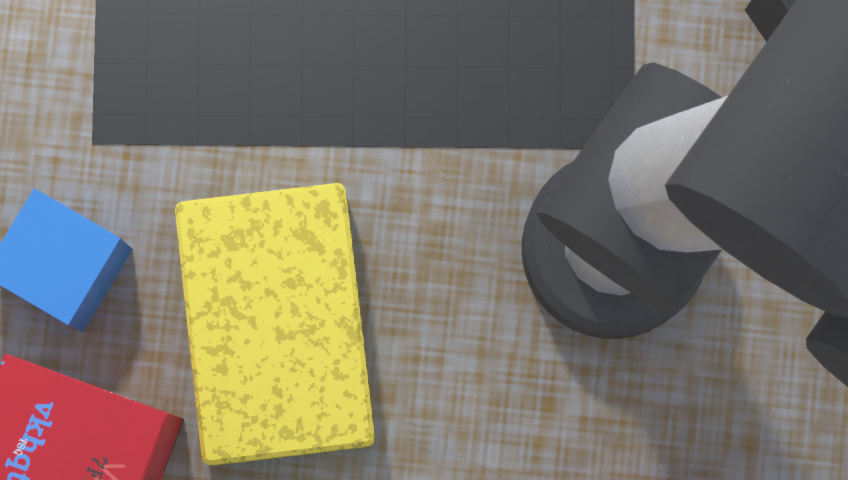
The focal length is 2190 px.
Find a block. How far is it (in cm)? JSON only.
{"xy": [60, 260], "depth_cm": 93.2}
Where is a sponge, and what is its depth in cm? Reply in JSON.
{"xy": [274, 324], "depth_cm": 94.3}
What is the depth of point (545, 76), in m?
0.984
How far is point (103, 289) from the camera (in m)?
0.961
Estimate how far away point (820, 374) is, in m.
0.970
